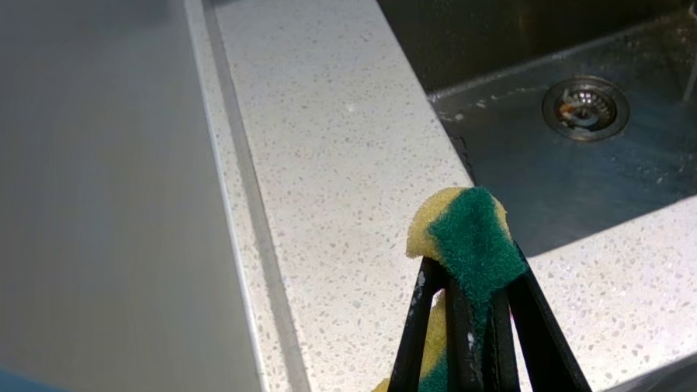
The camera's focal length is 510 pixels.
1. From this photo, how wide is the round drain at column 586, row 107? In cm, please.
11.4 centimetres
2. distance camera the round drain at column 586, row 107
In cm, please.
67.4 centimetres
